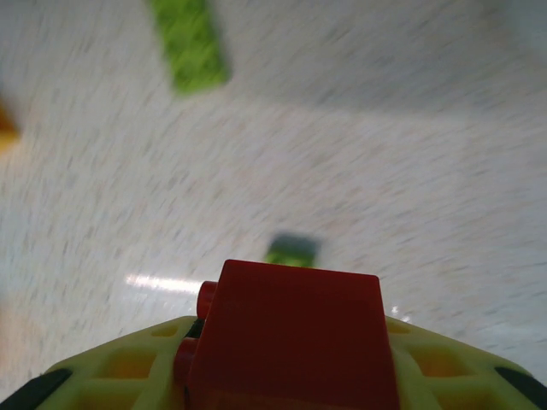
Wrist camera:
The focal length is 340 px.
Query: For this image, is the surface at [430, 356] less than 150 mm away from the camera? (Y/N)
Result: Y
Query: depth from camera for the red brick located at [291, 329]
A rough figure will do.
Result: The camera is 7 cm from the red brick located at [291, 329].
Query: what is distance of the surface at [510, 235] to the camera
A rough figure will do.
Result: Around 19 cm.
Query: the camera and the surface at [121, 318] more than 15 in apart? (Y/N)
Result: N
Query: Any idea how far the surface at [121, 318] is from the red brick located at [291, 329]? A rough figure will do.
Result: About 21 cm apart.
